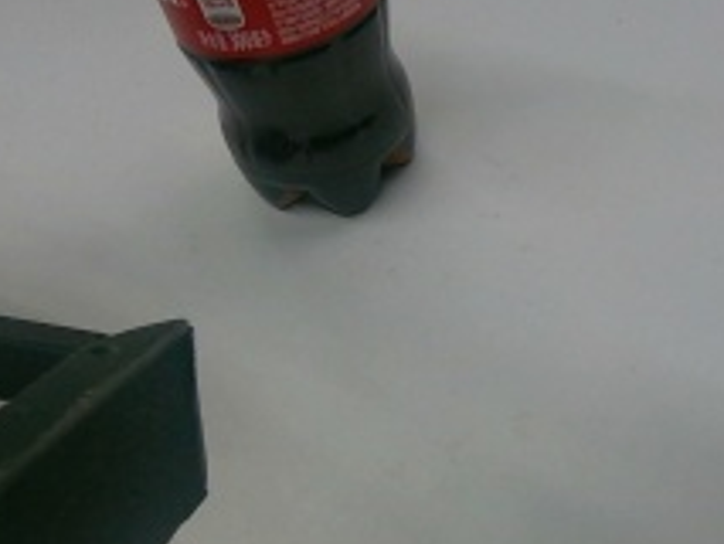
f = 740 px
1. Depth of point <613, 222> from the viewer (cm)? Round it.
23 centimeters
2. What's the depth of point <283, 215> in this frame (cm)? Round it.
27 centimeters
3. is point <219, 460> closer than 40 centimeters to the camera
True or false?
true
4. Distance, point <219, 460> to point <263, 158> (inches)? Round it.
4 inches
